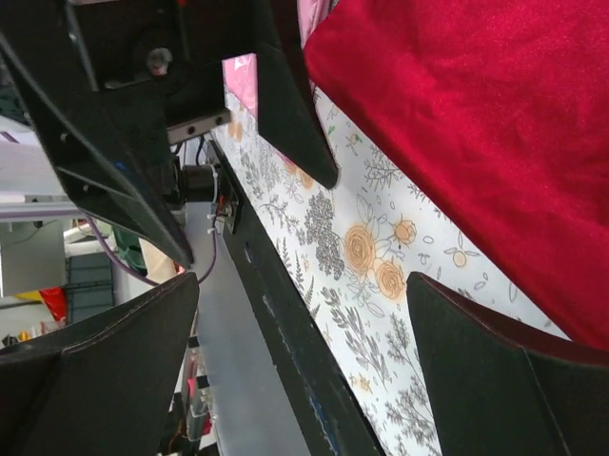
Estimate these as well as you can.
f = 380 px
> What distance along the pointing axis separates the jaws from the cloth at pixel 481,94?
10 centimetres or so.
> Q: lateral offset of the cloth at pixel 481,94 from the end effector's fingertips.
I'd say 9 centimetres to the right.
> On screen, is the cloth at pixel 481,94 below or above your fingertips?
In the picture, the cloth at pixel 481,94 is above the fingertips.
